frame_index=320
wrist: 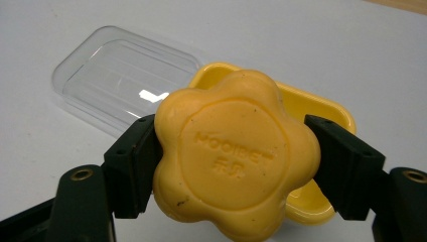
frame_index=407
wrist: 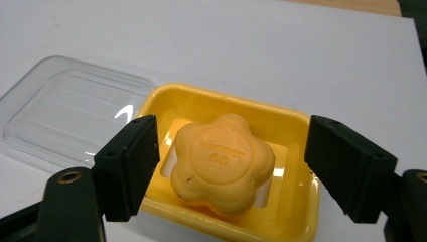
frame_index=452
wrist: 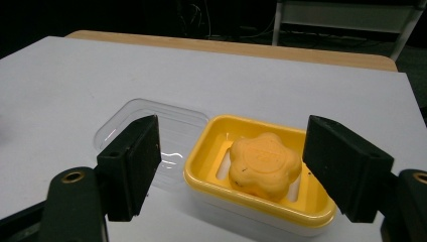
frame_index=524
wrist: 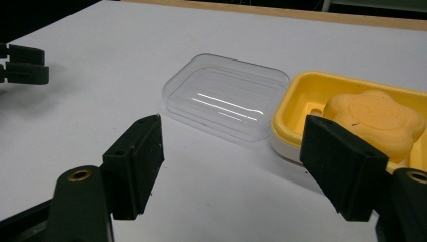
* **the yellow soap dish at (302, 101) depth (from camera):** 0.219 m
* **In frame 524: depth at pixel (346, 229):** 0.151 m
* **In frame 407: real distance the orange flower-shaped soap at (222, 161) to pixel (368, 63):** 0.204 m
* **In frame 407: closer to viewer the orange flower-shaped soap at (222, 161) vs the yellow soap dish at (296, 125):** the orange flower-shaped soap
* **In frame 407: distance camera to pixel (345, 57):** 0.233 m
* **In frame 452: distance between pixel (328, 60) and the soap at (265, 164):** 0.306 m
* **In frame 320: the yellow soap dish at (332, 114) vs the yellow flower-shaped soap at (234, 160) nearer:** the yellow flower-shaped soap
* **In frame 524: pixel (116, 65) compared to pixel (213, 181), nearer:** pixel (213, 181)
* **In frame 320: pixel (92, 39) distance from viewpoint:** 0.254 m
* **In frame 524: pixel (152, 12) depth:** 0.474 m
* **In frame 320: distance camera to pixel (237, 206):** 0.069 m
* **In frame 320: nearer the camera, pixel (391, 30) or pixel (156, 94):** pixel (156, 94)
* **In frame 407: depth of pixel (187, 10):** 0.285 m
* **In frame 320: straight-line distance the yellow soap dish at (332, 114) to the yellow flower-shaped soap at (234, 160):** 0.131 m
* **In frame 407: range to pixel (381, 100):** 0.203 m
